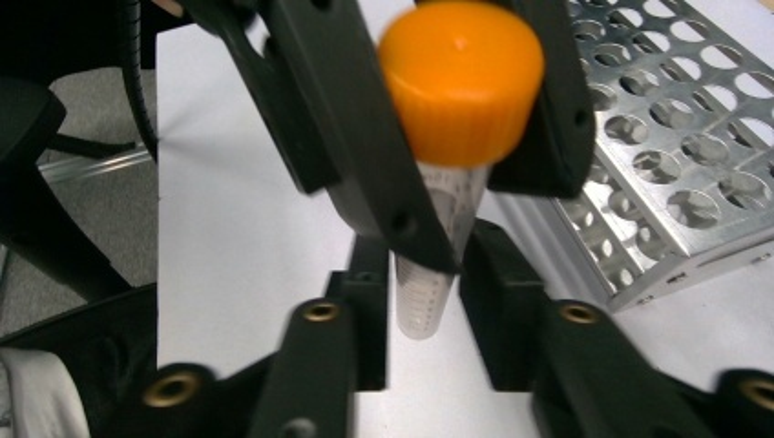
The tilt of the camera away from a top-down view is 30°.
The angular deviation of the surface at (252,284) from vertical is 90°.
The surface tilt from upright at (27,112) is 73°.
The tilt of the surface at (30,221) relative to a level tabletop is 77°.
